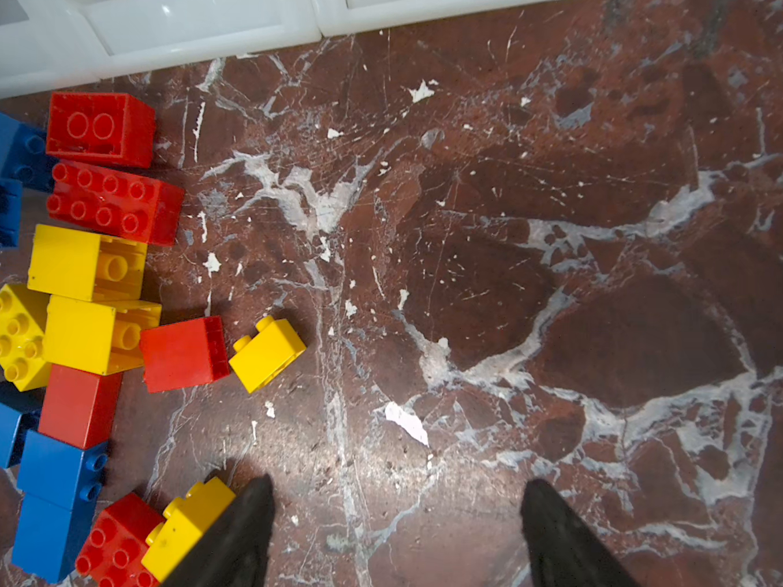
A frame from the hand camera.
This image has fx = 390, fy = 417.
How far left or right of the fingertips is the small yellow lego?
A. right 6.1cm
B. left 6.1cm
B.
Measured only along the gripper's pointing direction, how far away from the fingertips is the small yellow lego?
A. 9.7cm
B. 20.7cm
A.
